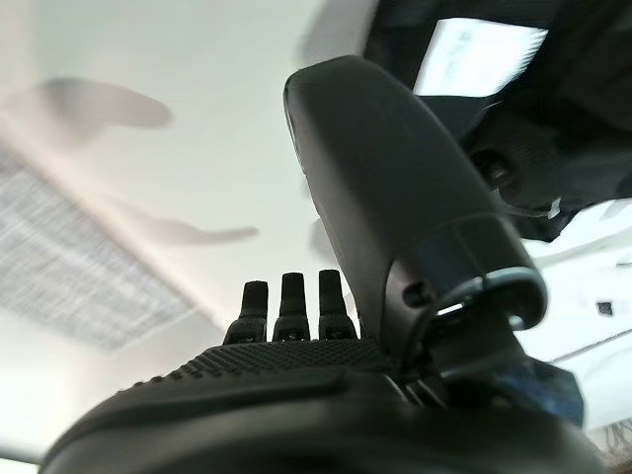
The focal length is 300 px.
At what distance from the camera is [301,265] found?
0.364 metres

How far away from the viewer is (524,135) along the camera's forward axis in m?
0.150

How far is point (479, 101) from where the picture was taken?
154mm

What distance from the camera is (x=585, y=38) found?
0.157 meters
